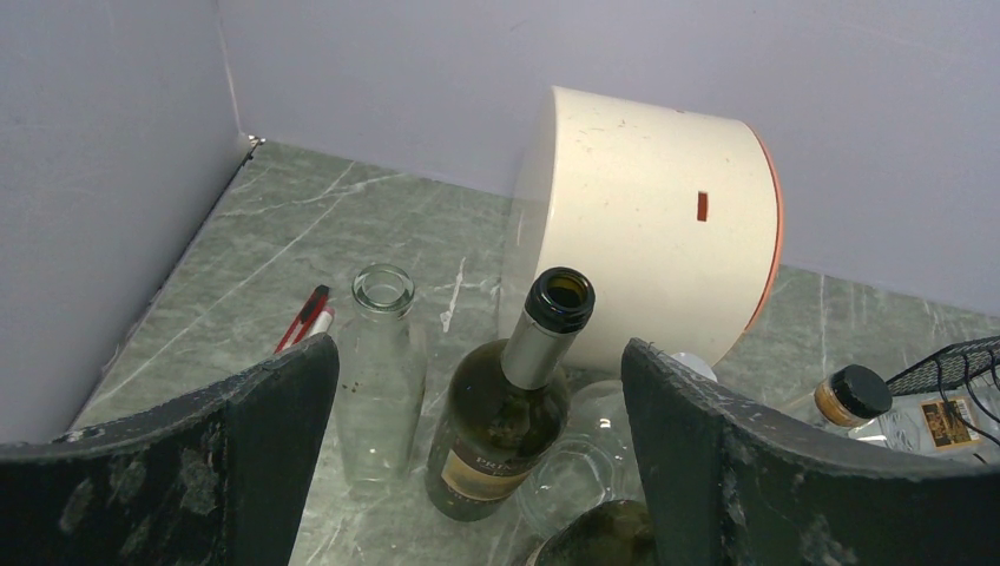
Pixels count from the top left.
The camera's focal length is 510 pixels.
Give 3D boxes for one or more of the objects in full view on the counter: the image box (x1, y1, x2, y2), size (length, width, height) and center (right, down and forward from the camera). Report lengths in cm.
1. green wine bottle: [425, 268, 594, 521]; [6.7, 5.3, 29.0]; [-0.8, 10.0, 32.4] cm

